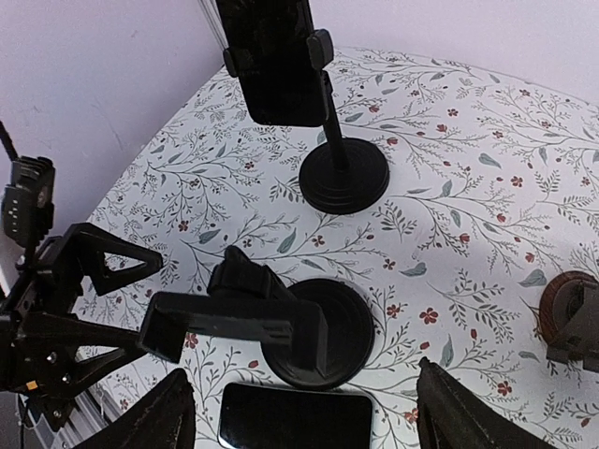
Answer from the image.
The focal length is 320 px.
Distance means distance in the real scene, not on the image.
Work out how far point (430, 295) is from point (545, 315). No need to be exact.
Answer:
123 mm
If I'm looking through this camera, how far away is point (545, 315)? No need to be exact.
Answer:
235 mm
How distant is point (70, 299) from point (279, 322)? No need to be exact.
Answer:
207 mm
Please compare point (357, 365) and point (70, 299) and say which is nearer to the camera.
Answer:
point (70, 299)
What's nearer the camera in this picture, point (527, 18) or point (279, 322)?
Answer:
point (279, 322)
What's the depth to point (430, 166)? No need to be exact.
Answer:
366 mm
